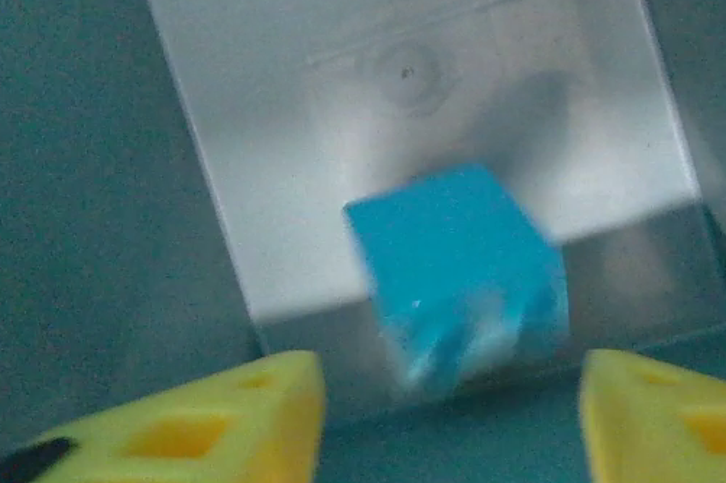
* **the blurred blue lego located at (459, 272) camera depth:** 4.5 in
